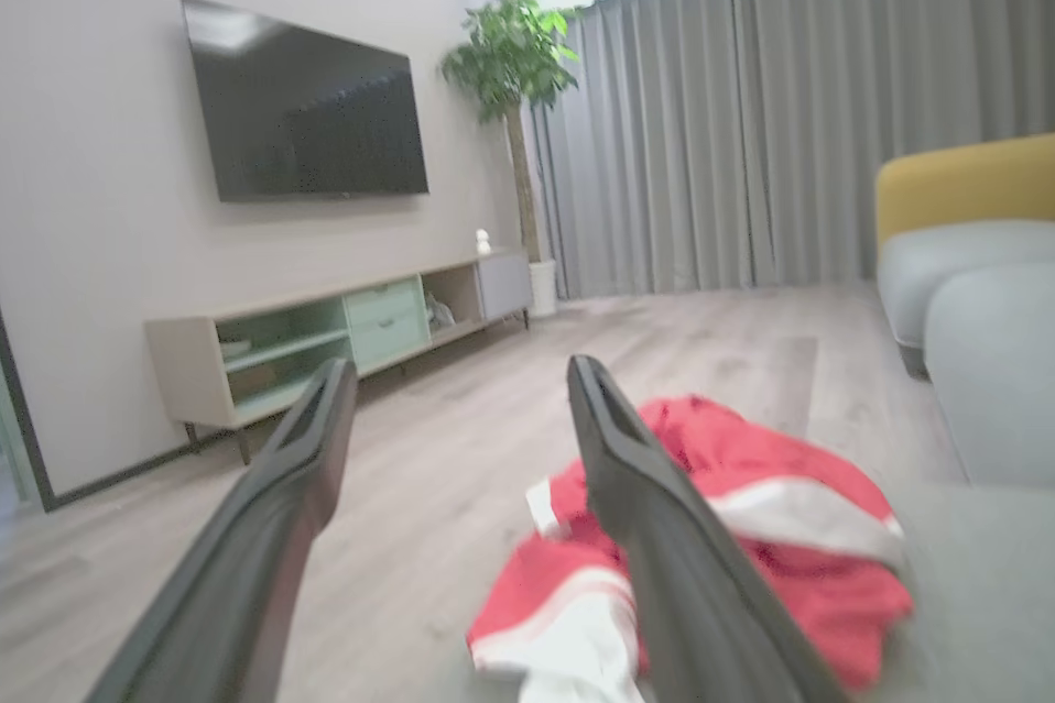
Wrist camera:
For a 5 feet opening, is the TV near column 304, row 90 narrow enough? yes
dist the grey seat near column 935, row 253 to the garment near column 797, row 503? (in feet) around 6.1 feet
